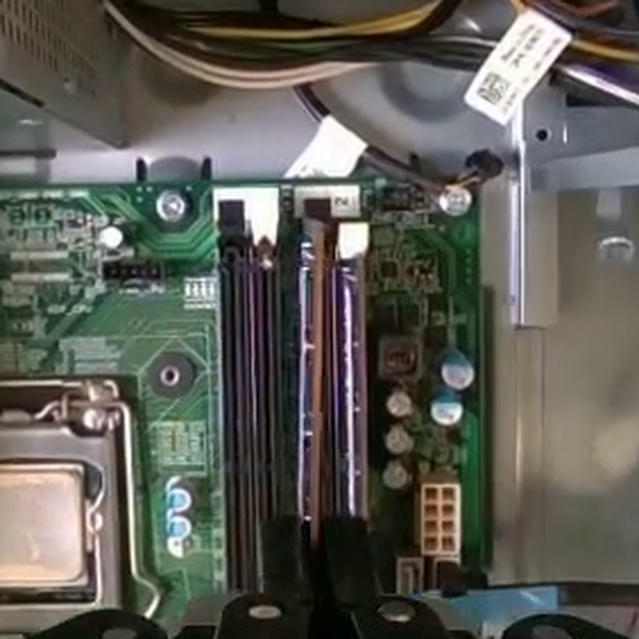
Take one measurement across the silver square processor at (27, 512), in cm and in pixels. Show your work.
Actual span ≈ 3.3 cm
Edges: (27, 463), (27, 588)
Span in pixels = 588 − 463 = 125 px
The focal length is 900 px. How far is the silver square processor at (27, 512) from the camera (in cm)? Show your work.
Depth = focal length × actual span / span in pixels = 900 × 3.3 / 125 = 23.8 cm
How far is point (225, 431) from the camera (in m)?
0.229
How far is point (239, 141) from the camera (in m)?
0.236
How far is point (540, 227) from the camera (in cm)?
23.4
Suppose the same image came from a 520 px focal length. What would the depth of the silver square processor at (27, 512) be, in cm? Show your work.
Depth = focal length × actual span / span in pixels = 520 × 3.3 / 125 = 13.7 cm
